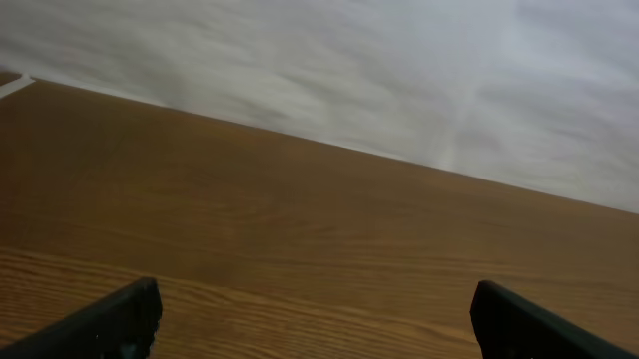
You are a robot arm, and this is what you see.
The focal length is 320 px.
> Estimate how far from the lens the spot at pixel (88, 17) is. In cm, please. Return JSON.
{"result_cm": 56.0}
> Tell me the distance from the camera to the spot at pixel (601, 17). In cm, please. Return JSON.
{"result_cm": 51.9}
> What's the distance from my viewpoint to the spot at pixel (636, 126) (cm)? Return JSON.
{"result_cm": 60.1}
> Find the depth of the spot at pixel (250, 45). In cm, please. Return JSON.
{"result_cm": 56.8}
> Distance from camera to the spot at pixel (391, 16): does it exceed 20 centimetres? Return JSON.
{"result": true}
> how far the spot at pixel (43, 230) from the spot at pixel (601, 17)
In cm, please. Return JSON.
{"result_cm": 82.0}
